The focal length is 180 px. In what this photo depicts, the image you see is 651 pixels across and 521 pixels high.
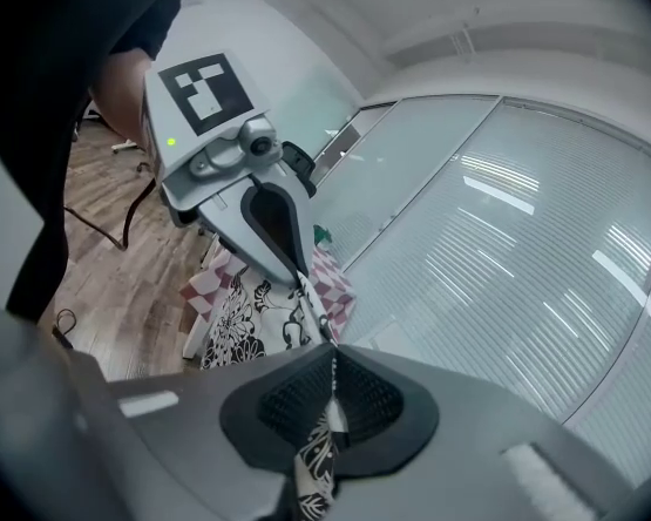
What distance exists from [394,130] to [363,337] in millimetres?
1612

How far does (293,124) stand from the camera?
2.106 m

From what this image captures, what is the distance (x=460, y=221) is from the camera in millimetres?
641

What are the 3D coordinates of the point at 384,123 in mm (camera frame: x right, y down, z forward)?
(570, -1356, 1428)

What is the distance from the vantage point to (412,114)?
3.877ft

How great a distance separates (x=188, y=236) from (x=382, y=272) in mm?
1654

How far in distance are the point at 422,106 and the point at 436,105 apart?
16.0 cm

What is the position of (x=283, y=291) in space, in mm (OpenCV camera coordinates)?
(-38, 28, 158)

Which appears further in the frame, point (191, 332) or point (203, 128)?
point (191, 332)

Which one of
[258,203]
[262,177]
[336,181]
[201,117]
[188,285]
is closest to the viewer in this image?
[201,117]

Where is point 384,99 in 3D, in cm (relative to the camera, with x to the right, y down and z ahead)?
(73.5, -207.8, 171.3)

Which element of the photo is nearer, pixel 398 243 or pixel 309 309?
pixel 309 309

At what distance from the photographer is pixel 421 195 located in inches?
32.89

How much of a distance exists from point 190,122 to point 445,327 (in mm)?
773

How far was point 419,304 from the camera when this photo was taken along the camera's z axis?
647mm

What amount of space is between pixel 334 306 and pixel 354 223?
0.558m

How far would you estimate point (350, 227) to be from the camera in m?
1.131

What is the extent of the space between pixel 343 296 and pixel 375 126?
1.769m

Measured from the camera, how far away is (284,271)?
0.485ft

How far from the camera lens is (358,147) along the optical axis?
155.9cm

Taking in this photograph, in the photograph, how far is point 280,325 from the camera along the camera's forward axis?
147mm

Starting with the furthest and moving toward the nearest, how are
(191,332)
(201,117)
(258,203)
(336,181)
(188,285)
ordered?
(336,181) → (191,332) → (188,285) → (258,203) → (201,117)

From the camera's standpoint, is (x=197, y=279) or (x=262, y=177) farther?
(x=197, y=279)
